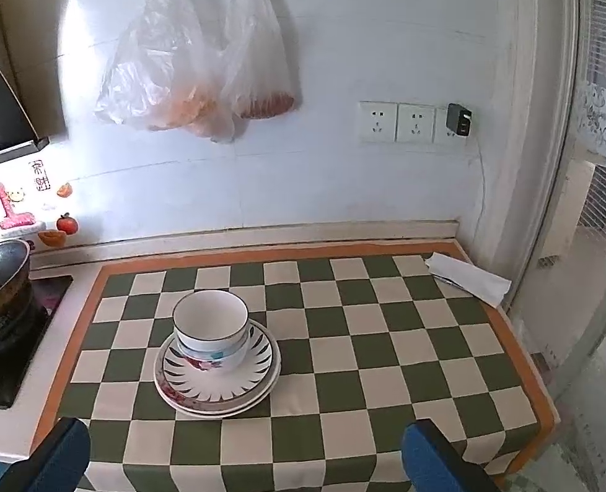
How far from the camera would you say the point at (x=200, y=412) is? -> I'd say 19.3 inches.
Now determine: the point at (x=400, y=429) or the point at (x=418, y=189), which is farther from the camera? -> The point at (x=418, y=189) is the more distant one.
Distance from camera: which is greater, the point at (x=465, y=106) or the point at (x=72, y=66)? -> The point at (x=465, y=106), by depth.
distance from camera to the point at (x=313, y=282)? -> Depth: 31.7 inches.
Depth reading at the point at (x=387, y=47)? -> Approximately 29.5 inches.
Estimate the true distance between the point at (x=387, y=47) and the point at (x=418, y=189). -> Somewhere around 14.3 inches.
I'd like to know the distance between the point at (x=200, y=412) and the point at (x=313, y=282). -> Just about 15.4 inches.
